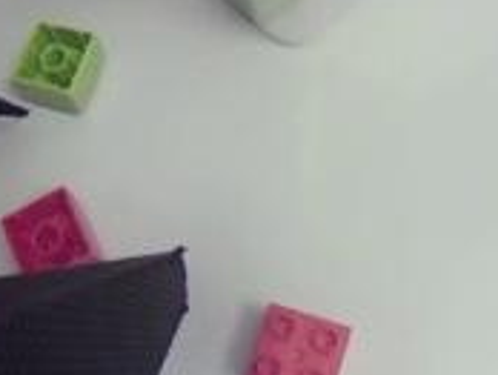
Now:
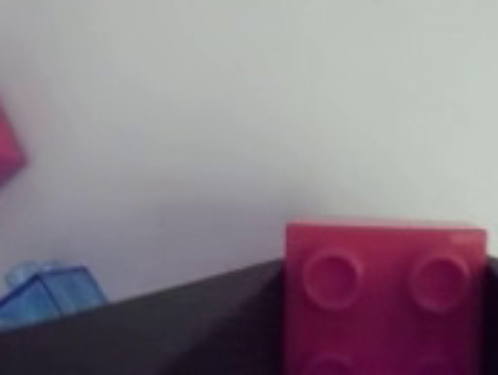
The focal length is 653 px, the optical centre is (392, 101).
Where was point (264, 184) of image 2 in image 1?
[272, 295]
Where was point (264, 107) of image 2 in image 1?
[275, 246]
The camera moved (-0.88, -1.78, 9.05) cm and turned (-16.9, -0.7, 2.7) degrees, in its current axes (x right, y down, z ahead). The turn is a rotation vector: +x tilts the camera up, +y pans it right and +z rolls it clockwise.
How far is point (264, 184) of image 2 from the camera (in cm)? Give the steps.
Match in image 1: (272, 295)
Lens distortion: too large to triangulate
Depth by eye ~ 16.7 cm
